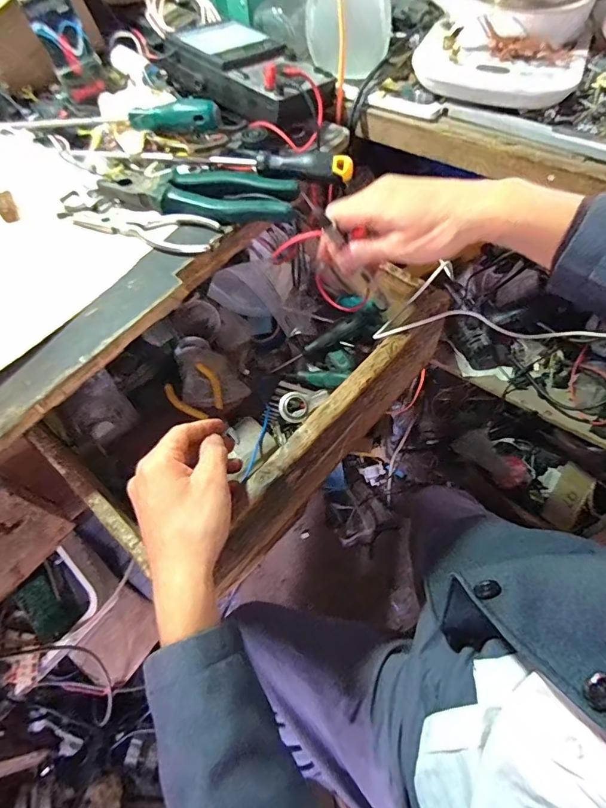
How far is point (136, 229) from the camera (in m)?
0.436
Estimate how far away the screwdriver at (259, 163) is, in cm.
45.9
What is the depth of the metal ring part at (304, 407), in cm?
53.0
